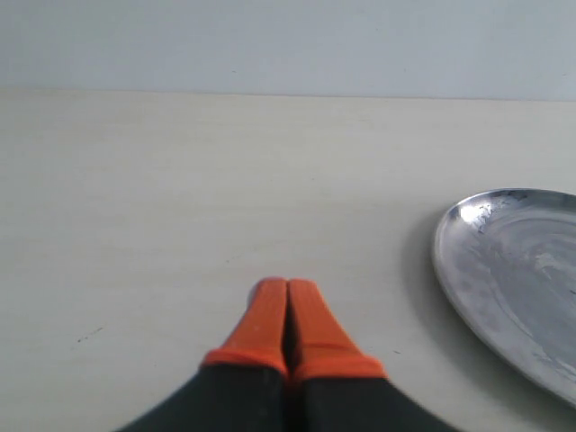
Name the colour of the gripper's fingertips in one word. Orange
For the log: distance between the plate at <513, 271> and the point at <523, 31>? 426 mm
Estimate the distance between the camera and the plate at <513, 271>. 375 mm
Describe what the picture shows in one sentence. A gripper with orange fingertips points over a pale tabletop, with a round silver metal plate or tray partly in view on the right.
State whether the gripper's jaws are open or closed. The gripper's jaws are closed, or very nearly so.
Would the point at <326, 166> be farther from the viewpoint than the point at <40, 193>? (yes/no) Yes
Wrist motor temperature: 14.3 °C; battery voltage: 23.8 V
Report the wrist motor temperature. 14.3 °C
